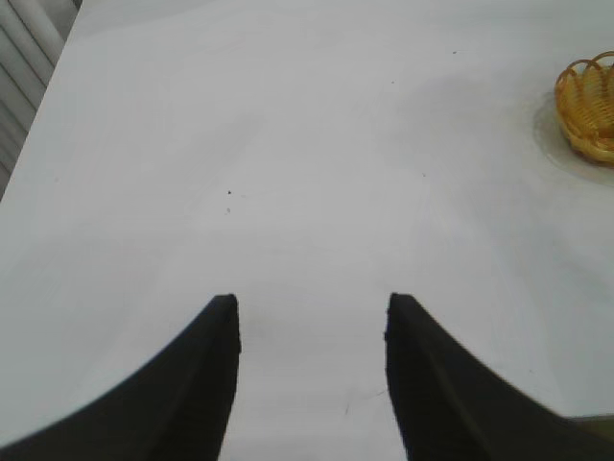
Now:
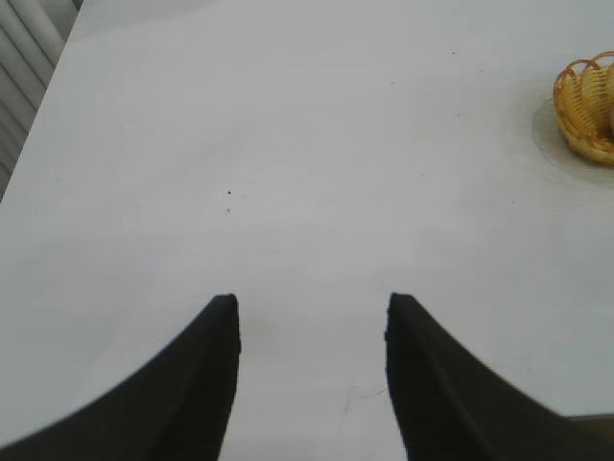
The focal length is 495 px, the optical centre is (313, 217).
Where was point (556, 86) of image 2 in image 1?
[558, 86]
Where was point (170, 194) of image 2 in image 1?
[170, 194]
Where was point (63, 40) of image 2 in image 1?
[63, 40]
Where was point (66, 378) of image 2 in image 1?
[66, 379]
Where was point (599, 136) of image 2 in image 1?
[601, 136]
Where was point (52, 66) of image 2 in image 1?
[52, 66]
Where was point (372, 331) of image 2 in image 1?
[372, 332]
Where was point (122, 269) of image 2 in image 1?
[122, 269]
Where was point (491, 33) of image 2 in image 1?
[492, 32]
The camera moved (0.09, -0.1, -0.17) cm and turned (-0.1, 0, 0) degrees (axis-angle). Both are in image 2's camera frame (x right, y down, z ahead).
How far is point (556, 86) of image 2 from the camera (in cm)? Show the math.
Match in image 1: (558, 86)
Lens distortion: small
Without the rotation = (558, 86) rotated by (0.1, 0, 0) degrees = (558, 85)
Disparity in x = 558 - 556 = 2 px, too small to triangulate
Depth ≈ 45.1 cm
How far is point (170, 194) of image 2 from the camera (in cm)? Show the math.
Match in image 1: (170, 194)
Lens distortion: small
Without the rotation = (170, 194) rotated by (0.1, 0, 0) degrees = (170, 193)
Disparity in y = 193 - 194 = -1 px, too small to triangulate
Depth ≈ 43.2 cm
